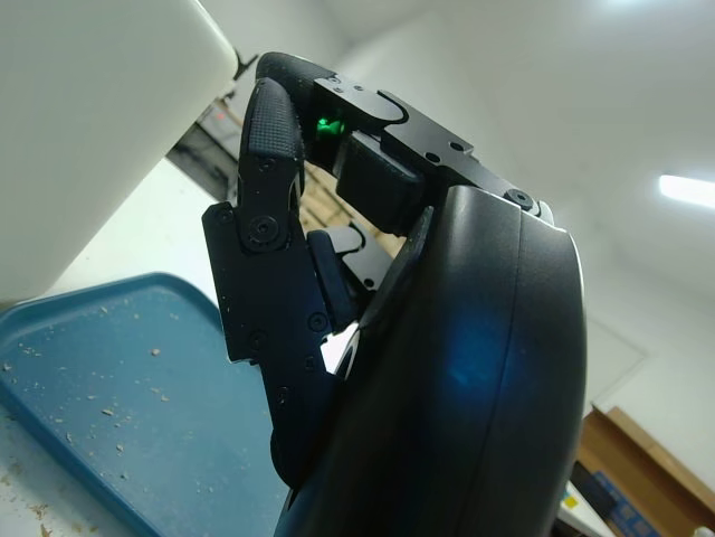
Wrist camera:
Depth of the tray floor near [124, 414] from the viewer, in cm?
17.0 centimeters
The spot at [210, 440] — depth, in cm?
19.9 centimeters
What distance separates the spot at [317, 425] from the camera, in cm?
7.3 centimeters
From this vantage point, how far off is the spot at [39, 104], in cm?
11.5 centimeters
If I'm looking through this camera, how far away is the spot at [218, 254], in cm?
7.7 centimeters
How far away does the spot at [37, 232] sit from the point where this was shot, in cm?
14.4 centimeters
